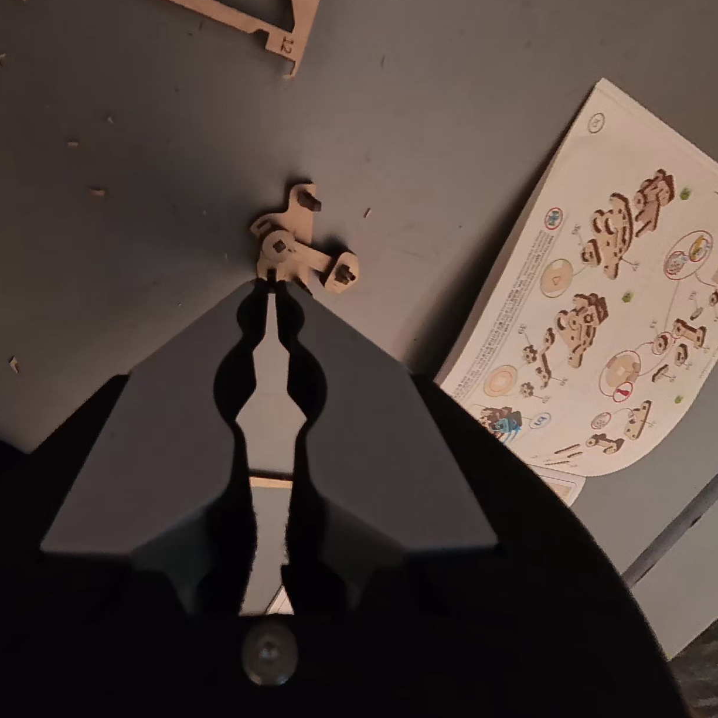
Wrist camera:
Looking at the spot at pixel column 690, row 690 and the spot at pixel column 442, row 334, the camera sits closer to the spot at pixel column 442, row 334.
The distance between the lens and the spot at pixel column 102, row 255 is 13.1 cm.
The spot at pixel column 659, row 600 lies at roughly 42.5 cm from the camera.
For the spot at pixel column 680, row 533 versus the spot at pixel column 519, row 276, the deeper object is the spot at pixel column 680, row 533.
From the spot at pixel column 659, row 600 to the spot at pixel column 102, row 255 it is 47.2 cm.
From the lens, the spot at pixel column 672, row 18 is about 16.3 cm away.
Going straight from the spot at pixel column 690, row 690 to the spot at pixel column 519, row 276 covers 417.3 cm.
